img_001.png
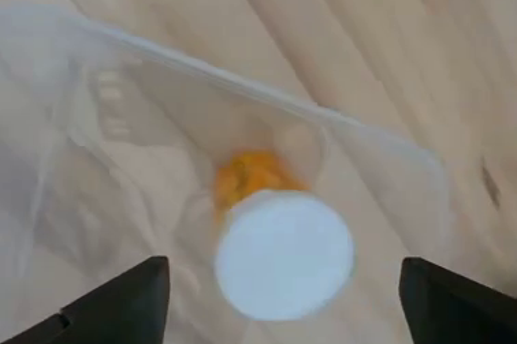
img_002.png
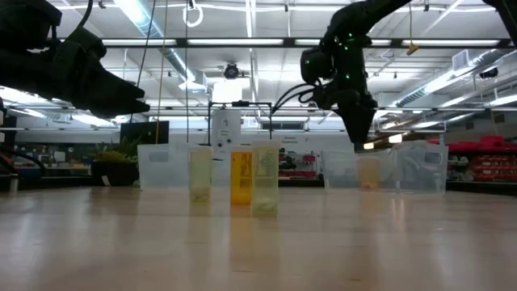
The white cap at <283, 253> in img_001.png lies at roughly 15.4 cm from the camera.
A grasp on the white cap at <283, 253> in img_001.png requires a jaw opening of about 4.9 cm.
